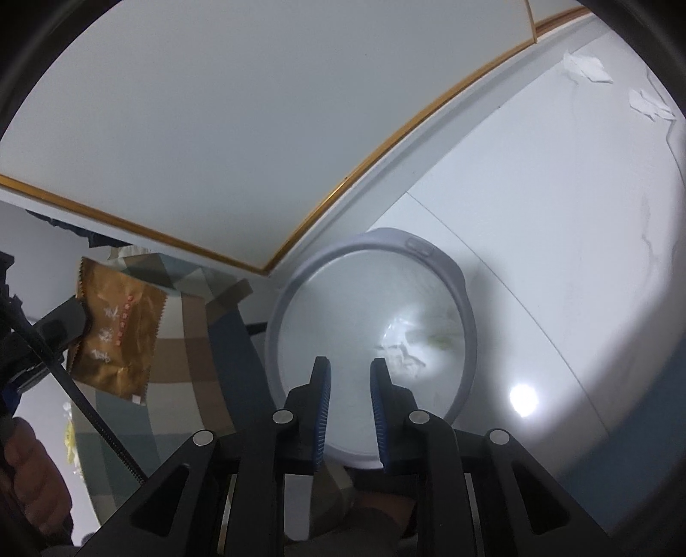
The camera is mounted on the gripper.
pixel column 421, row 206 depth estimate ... 45 centimeters
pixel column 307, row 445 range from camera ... 7 centimeters
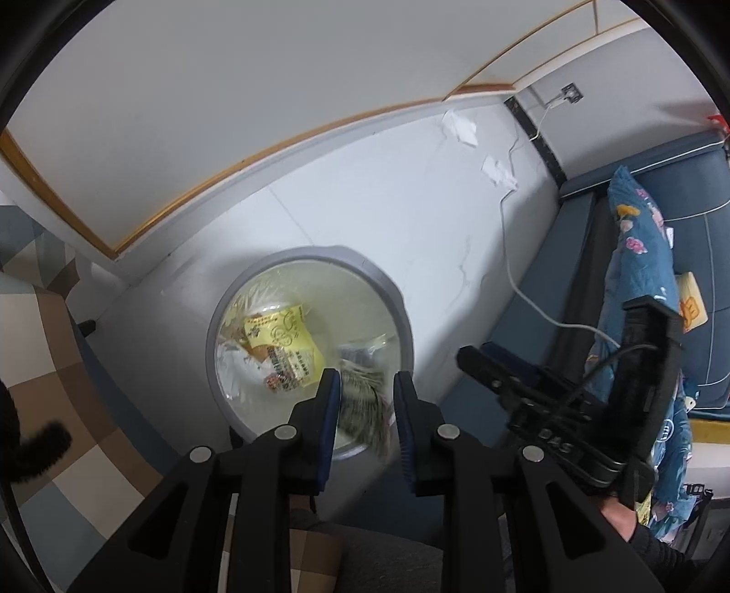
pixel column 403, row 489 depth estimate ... 42 centimeters
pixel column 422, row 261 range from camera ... 59 centimeters
